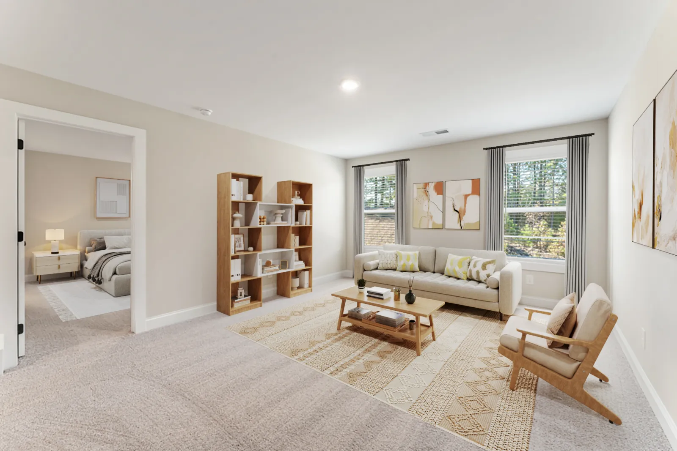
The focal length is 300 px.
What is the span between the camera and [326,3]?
1.89m

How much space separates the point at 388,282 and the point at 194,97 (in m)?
3.62

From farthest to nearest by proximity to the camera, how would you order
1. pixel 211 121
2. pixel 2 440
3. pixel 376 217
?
pixel 376 217 → pixel 211 121 → pixel 2 440

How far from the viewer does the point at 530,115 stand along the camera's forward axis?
12.8ft

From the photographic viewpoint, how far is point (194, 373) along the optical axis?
2.59 meters

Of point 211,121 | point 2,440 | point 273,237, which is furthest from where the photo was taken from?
point 273,237

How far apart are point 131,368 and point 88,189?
5868 millimetres

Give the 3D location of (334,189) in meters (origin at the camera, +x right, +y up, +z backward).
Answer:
(-0.09, 0.77, -6.44)

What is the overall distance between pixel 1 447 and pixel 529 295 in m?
5.62

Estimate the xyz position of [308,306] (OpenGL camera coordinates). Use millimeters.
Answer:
(-447, -1195, -4488)

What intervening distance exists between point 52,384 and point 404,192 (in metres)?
5.30

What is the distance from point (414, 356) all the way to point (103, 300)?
15.9ft

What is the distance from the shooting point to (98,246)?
6.48 m

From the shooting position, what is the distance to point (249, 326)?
12.0ft

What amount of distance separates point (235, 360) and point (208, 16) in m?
2.76

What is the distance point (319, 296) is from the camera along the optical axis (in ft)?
16.6

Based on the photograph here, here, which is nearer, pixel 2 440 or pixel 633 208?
pixel 2 440

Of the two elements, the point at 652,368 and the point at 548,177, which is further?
the point at 548,177

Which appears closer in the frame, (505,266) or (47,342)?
(47,342)

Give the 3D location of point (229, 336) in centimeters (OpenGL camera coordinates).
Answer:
(-121, -124, -337)

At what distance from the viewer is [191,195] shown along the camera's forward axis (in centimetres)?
400

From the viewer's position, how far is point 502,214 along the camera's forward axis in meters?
4.78

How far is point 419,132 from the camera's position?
4.68 m
